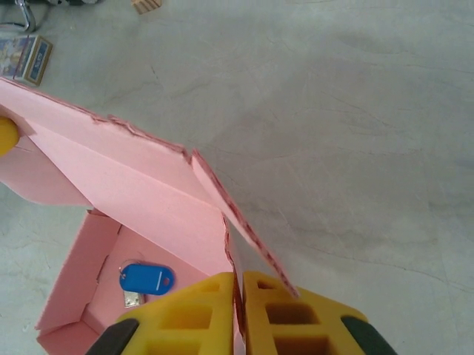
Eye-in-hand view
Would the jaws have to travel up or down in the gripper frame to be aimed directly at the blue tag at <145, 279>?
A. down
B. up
A.
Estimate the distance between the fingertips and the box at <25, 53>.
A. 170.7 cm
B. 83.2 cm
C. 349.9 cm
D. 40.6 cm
D.
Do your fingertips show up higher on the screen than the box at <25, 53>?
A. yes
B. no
B.
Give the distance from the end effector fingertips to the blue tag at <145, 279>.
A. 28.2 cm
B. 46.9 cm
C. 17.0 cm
C.
